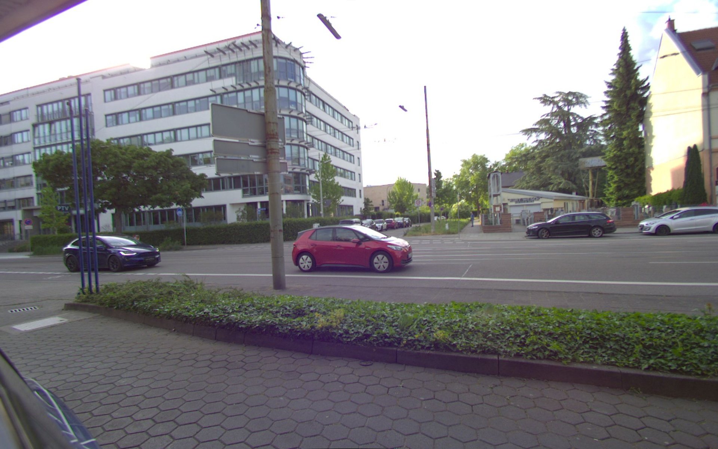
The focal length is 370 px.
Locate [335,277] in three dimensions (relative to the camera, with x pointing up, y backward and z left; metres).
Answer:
(-1.65, -11.68, 0.57)

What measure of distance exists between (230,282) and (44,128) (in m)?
56.9

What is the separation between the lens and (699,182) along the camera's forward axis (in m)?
26.2

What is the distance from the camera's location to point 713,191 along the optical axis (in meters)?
26.2

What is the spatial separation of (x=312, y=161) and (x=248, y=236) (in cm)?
2243

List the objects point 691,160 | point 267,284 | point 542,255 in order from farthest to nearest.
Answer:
point 691,160 > point 542,255 > point 267,284

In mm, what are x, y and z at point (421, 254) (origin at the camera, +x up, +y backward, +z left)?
(-1361, -16492, -3001)

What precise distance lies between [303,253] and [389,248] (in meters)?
2.99

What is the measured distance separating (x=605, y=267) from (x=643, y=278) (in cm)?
188

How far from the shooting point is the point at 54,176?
33.5m

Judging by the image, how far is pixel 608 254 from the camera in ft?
42.6

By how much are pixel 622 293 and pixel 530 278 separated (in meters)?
2.67

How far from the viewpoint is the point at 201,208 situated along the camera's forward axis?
43827 millimetres

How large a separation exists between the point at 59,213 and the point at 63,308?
142ft

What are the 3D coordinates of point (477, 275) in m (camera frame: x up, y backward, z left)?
(-1.43, -10.45, -3.48)

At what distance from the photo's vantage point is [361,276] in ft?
38.2

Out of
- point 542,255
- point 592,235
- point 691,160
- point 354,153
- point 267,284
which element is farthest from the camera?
point 354,153

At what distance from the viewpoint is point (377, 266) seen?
11.9 metres

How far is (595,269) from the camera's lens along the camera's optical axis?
33.9ft

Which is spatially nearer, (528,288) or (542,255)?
(528,288)

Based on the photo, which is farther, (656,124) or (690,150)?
(656,124)

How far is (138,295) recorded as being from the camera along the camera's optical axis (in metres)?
7.02

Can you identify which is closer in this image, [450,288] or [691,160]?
[450,288]
